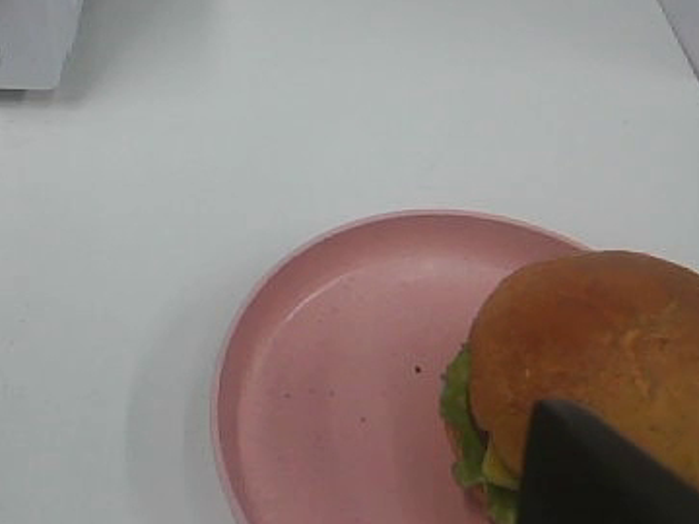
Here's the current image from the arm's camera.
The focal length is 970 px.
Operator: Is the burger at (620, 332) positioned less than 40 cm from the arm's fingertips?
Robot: yes
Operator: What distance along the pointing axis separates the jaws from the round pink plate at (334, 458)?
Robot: approx. 8.3 in
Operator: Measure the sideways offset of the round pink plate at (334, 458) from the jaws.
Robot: 1.5 in to the right
